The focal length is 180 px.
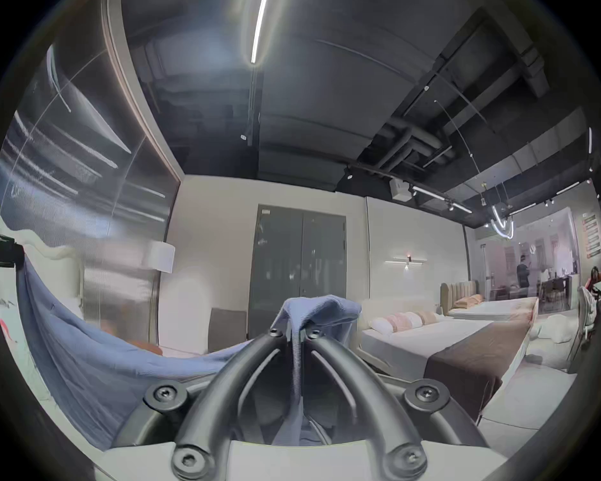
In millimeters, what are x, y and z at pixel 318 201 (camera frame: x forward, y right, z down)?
(2962, 296, -639)

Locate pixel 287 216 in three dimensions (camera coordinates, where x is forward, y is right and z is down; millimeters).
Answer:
(2784, -197, -372)

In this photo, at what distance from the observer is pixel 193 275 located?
2.227 meters

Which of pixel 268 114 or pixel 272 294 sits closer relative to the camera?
pixel 268 114

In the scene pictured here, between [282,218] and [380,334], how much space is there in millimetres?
2184

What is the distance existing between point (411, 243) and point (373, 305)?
62.55 inches

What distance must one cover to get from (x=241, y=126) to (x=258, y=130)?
125.6 centimetres

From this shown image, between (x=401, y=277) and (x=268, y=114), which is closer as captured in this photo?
(x=268, y=114)

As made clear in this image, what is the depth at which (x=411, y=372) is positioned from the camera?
3.977ft

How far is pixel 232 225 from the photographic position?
2.550 metres

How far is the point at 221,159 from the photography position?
2791 millimetres

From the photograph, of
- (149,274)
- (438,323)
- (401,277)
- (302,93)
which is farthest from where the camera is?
(401,277)

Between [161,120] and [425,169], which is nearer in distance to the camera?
[161,120]

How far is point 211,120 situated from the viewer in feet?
8.201

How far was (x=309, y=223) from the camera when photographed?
283.5cm

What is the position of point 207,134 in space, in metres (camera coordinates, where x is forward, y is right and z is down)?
(2.800, -1.772, -2.024)

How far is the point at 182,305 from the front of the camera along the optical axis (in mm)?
2064

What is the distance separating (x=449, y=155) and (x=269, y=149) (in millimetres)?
3424

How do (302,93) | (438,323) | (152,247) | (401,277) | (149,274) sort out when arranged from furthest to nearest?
(401,277) > (438,323) > (149,274) > (152,247) > (302,93)

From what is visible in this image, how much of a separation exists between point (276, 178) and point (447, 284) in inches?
162.35

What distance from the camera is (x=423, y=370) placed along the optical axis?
1.089 m

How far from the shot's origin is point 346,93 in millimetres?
1275

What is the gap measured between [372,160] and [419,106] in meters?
1.461
